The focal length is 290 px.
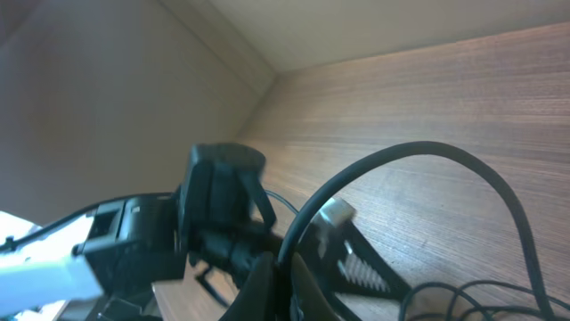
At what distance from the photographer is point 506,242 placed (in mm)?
315

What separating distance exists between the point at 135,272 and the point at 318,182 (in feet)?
1.292

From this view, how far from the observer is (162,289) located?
0.769 meters

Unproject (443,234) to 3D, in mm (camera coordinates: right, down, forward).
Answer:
(205, 94, 364)

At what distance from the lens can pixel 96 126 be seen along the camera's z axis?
783mm

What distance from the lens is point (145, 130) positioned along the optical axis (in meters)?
0.842

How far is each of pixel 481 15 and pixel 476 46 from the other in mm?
48

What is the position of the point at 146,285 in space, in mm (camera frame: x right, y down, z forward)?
(-117, 109, 247)

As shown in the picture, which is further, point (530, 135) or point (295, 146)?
point (295, 146)

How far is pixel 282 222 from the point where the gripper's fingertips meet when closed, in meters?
0.500

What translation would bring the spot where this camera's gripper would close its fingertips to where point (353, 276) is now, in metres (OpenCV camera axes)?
(0.055, 0.056, 0.128)

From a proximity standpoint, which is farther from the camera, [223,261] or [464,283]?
[464,283]

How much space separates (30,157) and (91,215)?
65.8cm

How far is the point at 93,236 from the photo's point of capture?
0.239 metres

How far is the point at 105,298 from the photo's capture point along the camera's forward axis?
0.244 m

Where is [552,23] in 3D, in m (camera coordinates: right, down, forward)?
(0.396, -0.199, 0.420)

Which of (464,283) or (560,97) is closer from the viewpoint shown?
(464,283)

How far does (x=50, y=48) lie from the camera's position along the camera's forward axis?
71.8 cm

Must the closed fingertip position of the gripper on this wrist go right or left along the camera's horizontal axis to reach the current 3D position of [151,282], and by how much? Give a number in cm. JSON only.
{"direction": "left", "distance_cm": 11.2}

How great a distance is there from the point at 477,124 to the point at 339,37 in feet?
1.330

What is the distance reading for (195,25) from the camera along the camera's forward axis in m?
0.871

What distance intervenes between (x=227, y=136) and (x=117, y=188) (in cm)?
36.0

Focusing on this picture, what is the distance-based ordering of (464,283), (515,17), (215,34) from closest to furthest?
(464,283) → (515,17) → (215,34)

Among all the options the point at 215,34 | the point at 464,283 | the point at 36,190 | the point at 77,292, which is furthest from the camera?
the point at 215,34

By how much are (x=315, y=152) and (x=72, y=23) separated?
0.703 meters

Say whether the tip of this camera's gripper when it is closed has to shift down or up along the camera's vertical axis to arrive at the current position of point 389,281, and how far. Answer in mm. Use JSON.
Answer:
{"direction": "down", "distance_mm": 62}

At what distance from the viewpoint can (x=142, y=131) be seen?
2.745 feet
